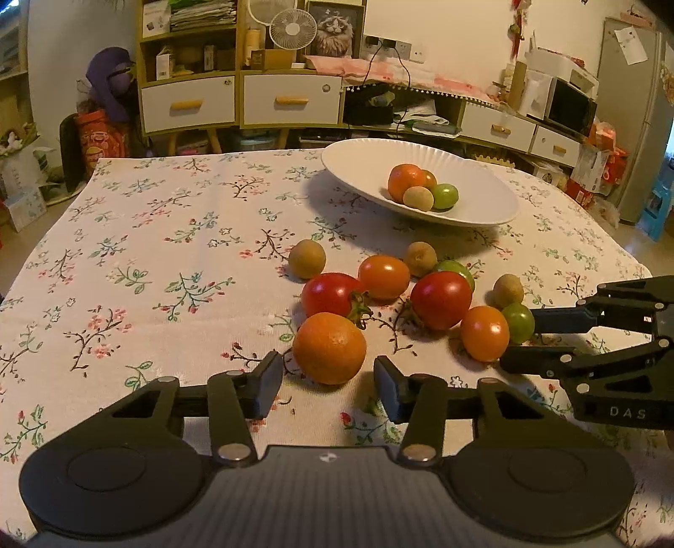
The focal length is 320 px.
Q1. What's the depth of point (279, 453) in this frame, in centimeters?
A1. about 6.0 cm

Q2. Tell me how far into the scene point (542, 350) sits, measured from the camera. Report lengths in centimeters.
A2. about 14.5 cm

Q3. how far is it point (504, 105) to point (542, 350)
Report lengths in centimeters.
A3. about 151.0 cm

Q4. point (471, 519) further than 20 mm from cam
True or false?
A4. true

